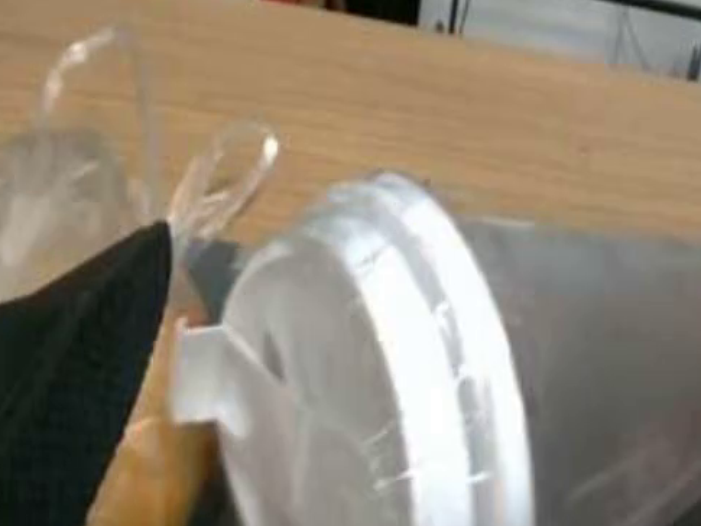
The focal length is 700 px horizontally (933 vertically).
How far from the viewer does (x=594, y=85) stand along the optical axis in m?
0.462

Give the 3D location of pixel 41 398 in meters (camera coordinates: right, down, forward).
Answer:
(-0.037, 0.012, 0.088)

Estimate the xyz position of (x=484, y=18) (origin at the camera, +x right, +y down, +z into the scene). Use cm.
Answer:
(49.0, -66.7, 248.6)

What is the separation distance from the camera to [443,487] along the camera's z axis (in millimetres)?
131

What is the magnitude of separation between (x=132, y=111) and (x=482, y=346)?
10.21 inches

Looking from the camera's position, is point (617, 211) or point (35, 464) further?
point (617, 211)

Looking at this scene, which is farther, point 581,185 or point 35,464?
point 581,185

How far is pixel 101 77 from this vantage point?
1.225ft

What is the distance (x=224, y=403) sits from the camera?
0.166 meters

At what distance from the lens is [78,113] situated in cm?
34.3

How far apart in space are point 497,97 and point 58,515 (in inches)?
14.71

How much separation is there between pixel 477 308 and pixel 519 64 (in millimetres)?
361

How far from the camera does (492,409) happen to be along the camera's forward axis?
0.136 m

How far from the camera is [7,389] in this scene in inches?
3.38

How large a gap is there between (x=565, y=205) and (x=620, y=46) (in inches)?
92.96

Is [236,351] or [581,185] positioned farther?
[581,185]

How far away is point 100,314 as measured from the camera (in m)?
0.102
